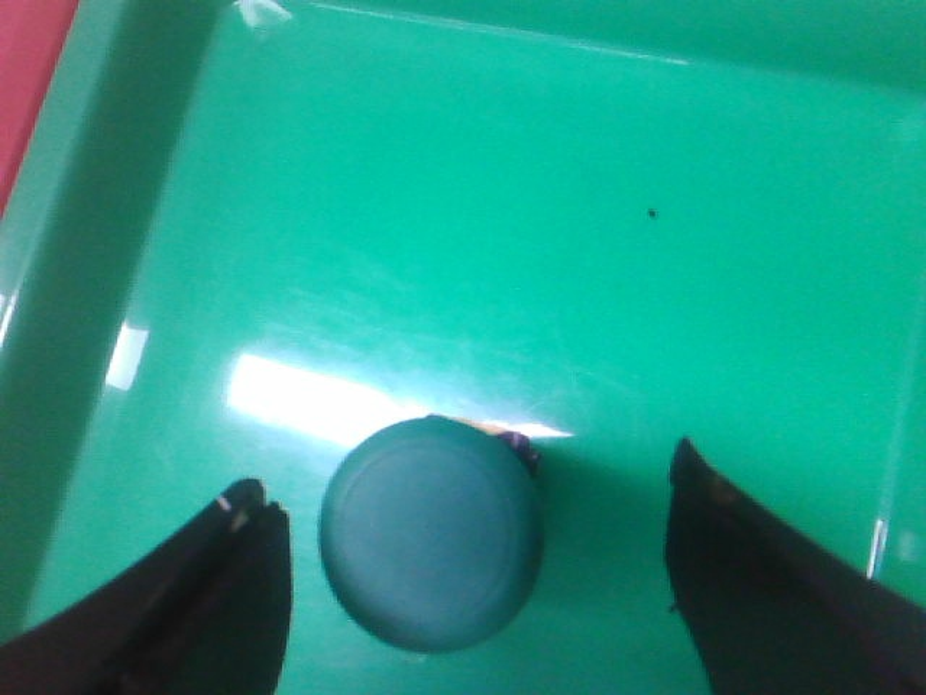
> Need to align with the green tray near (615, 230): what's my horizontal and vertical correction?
right: 4.1 cm and up: 2.6 cm
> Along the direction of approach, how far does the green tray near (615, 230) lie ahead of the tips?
10.2 cm
